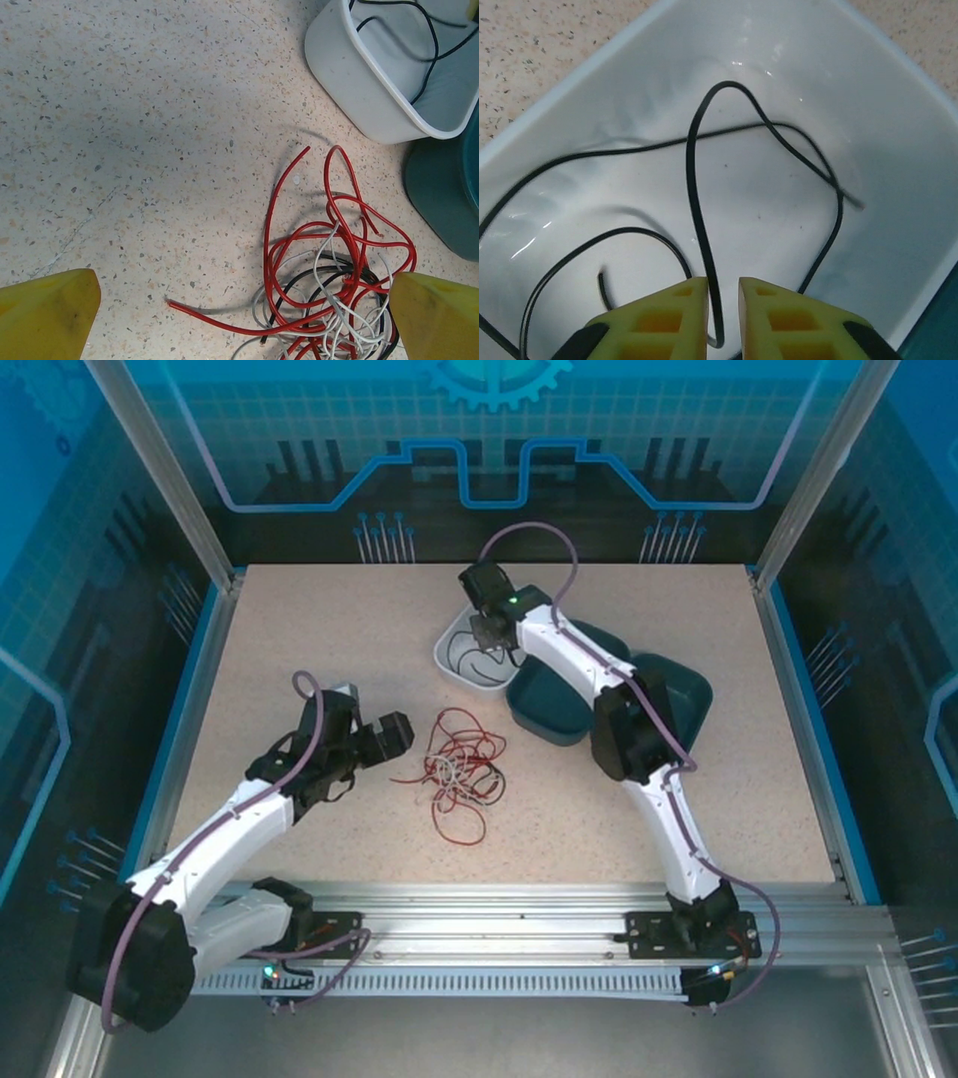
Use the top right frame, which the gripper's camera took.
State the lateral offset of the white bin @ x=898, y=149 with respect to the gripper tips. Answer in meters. Right 0.093m.
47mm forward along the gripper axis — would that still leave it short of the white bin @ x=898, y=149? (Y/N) Y.
